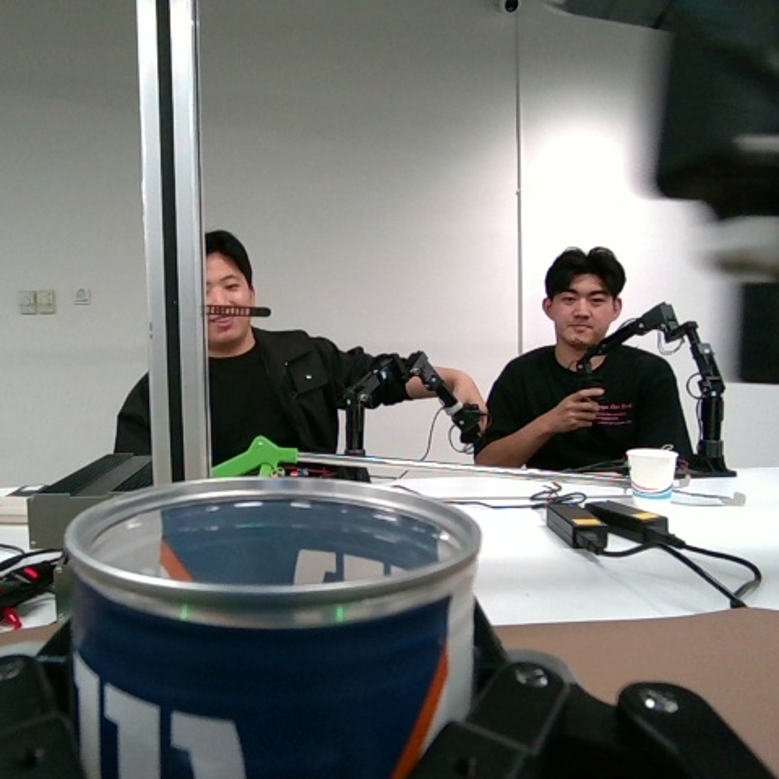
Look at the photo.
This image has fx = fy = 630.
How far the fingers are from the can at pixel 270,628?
0.082 metres

